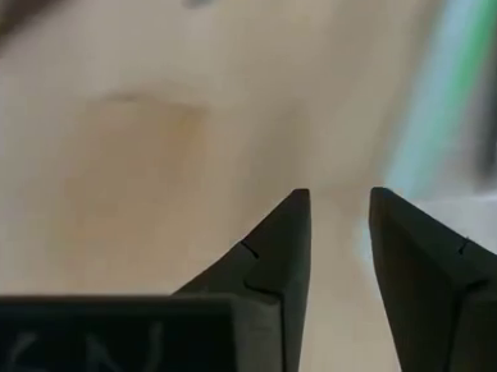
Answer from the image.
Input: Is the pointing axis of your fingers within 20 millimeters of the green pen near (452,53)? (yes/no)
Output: No
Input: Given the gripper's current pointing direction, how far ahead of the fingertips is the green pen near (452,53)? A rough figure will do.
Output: 0.10 meters
